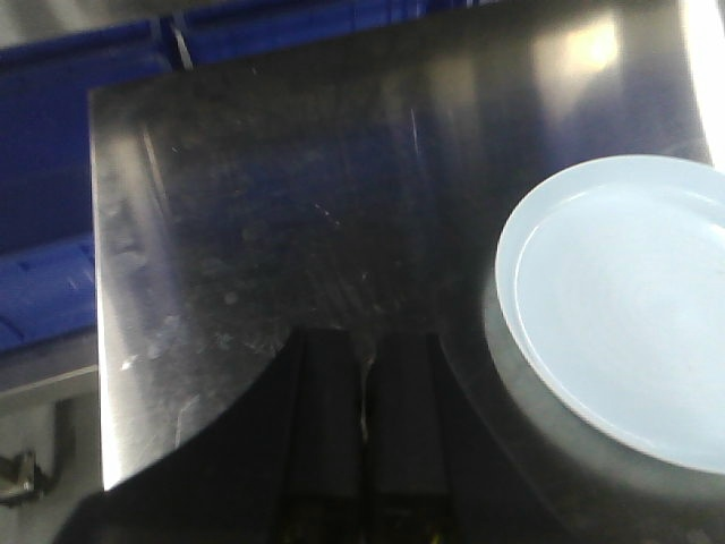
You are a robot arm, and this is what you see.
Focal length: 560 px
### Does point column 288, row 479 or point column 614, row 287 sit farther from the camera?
Point column 614, row 287.

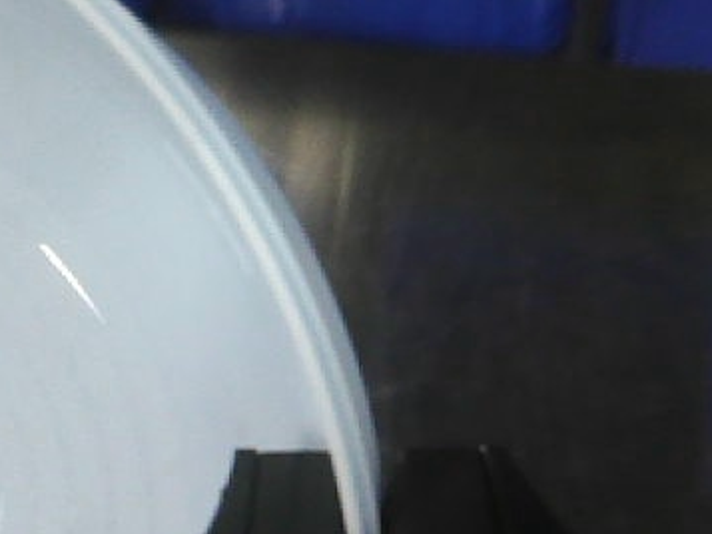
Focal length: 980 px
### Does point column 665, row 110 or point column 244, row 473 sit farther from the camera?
Point column 665, row 110.

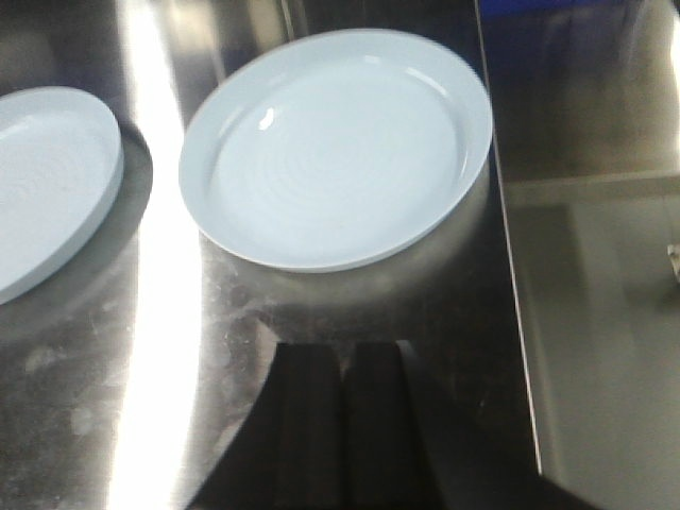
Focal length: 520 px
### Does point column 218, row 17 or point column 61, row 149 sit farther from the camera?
Point column 218, row 17.

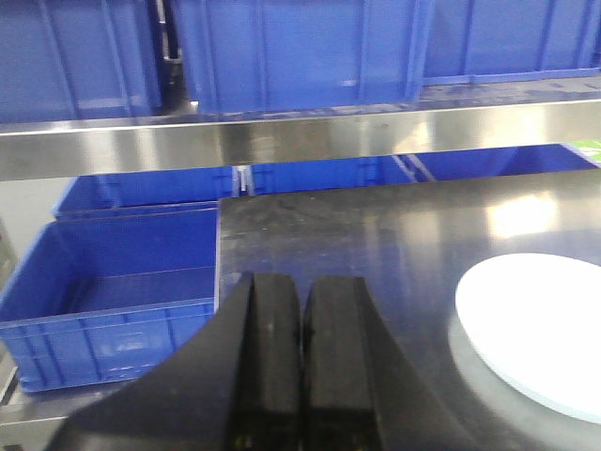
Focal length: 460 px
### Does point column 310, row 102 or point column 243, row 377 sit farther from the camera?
Point column 310, row 102.

